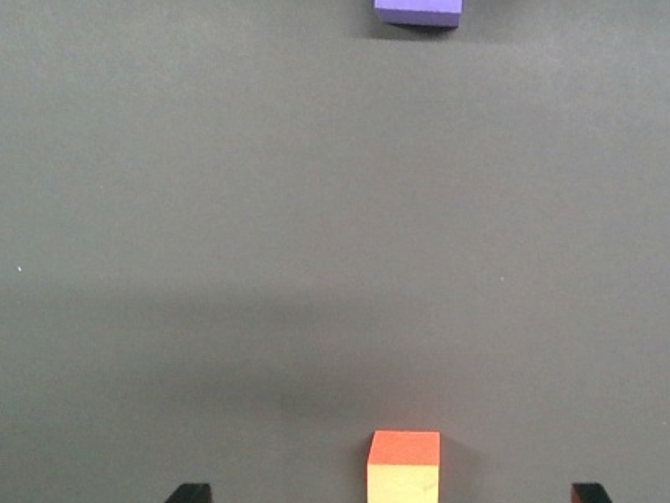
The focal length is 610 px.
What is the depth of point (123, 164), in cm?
51.7
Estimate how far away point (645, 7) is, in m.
0.472
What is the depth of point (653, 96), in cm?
48.8
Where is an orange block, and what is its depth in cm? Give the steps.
Pixel: (404, 461)
Edges: (368, 480), (439, 480)
Apparent size = 439 - 368 = 71 px
Physical size: about 6.0 cm
Distance from the camera = focal length * physical size / apparent size = 610 * 6.0 / 71 = 51.5 cm
